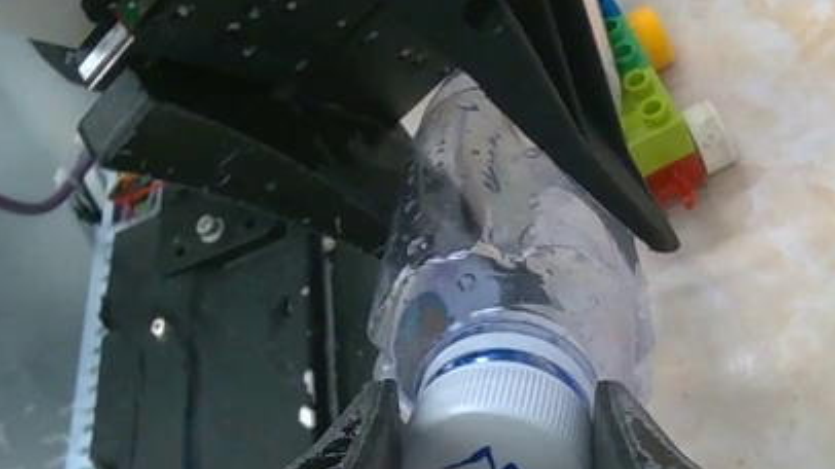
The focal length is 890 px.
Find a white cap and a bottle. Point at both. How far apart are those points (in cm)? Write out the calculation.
White cap: pixel (498, 430), depth: about 13.5 cm
Bottle: pixel (511, 326), depth: about 15.3 cm
Gap across the image: about 1.5 cm
Depth gap = 15.3 - 13.5 = 1.8 cm
Total distance = sqrt(gap across the image^2 + depth gap^2) = sqrt(1.5^2 + 1.8^2) = 2.3 cm
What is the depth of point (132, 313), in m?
0.430
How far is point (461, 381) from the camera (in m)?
0.140
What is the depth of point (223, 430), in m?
0.378
